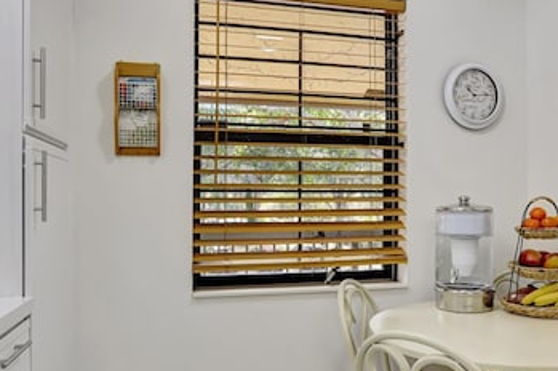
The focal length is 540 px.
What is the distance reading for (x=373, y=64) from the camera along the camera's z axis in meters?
2.62

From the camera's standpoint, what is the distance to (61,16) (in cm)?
209

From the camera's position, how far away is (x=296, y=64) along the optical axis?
2517mm

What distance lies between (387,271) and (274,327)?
0.63 m

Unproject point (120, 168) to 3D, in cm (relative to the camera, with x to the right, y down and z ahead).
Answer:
(-64, -7, 231)

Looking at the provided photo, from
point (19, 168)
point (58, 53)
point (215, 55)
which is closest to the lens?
point (19, 168)

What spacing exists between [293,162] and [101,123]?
83 cm

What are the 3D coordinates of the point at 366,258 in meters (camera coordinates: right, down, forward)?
(0.42, 0.34, 2.50)

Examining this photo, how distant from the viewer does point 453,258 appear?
2.24 metres

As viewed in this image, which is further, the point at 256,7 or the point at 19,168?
the point at 256,7

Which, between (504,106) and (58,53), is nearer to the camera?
(58,53)

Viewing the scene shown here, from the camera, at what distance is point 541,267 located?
80.5 inches

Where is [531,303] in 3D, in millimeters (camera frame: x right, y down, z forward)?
(1002, 466, 2038)

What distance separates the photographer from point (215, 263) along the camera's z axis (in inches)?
94.2

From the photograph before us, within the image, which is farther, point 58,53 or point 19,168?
point 58,53

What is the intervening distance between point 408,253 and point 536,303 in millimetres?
656

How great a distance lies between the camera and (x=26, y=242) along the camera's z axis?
1706mm

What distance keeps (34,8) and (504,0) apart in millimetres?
2149

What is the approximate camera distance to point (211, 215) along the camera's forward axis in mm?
2400

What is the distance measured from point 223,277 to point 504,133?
157 centimetres

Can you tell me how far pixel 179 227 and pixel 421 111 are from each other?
1256 mm

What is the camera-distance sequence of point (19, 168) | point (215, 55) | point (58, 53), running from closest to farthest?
point (19, 168), point (58, 53), point (215, 55)

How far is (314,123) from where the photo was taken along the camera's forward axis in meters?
2.53
